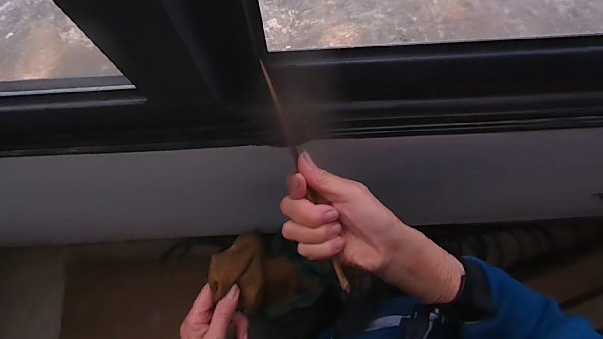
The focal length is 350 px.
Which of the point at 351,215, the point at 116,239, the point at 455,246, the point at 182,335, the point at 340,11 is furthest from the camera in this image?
the point at 116,239

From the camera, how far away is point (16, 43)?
408 millimetres

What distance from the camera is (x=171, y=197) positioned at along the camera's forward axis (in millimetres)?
1709

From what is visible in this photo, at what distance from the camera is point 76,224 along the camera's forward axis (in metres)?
1.544

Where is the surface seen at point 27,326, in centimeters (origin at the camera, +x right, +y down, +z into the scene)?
(-112.0, 63.9, 144.1)

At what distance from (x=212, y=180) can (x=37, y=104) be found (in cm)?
146.9

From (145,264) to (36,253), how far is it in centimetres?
46.8

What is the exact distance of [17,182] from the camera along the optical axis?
146.1 cm

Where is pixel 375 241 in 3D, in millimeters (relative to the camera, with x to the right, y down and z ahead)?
(64, 62, 303)

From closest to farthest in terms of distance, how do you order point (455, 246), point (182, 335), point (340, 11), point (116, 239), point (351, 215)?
point (351, 215) < point (182, 335) < point (340, 11) < point (455, 246) < point (116, 239)

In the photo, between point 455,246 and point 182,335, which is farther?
point 455,246

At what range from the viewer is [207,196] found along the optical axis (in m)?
1.750

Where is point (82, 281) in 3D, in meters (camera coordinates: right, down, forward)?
(-0.935, 0.479, 1.511)

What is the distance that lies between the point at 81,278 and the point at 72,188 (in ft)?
1.288

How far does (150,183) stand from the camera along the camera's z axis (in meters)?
1.678

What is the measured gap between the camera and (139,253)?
152.7 centimetres

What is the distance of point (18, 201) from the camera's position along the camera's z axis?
4.837 feet

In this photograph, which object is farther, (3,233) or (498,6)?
(3,233)

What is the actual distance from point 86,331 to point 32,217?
532 mm

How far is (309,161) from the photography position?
307 millimetres

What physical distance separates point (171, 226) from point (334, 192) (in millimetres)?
1561

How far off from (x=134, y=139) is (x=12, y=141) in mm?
128

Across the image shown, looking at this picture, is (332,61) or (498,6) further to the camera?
(498,6)
